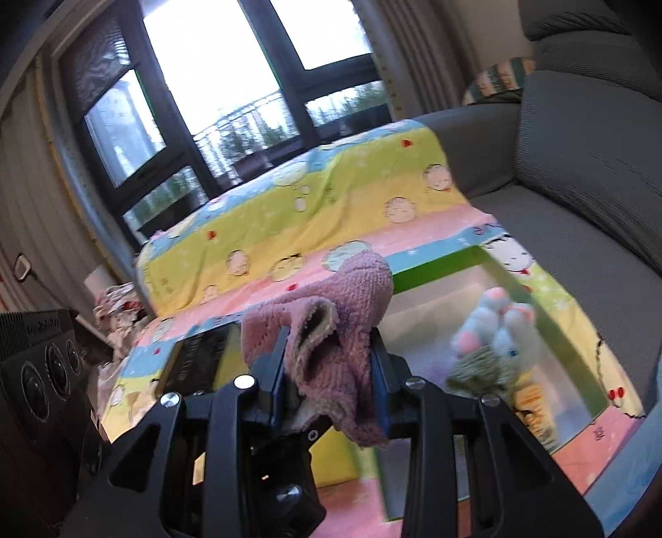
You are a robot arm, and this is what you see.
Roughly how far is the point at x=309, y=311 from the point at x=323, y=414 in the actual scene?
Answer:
43 mm.
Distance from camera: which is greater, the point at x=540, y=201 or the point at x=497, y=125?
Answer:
The point at x=497, y=125.
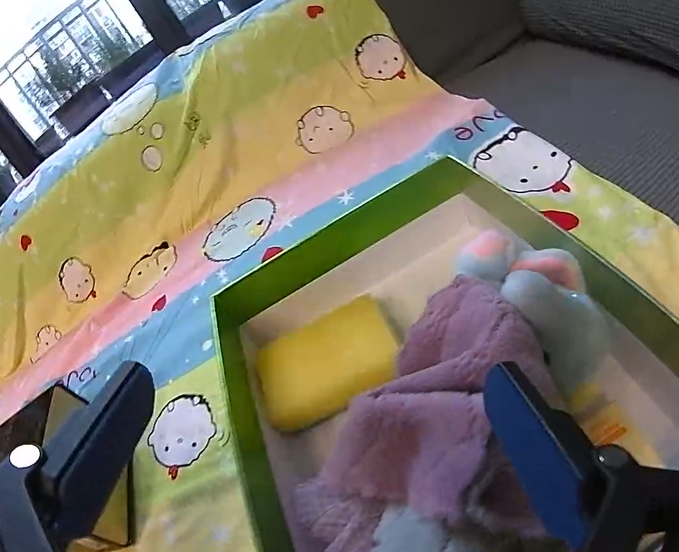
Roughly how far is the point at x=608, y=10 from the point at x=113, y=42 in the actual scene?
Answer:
1270 mm.
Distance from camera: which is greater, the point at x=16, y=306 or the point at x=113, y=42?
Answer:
The point at x=113, y=42.
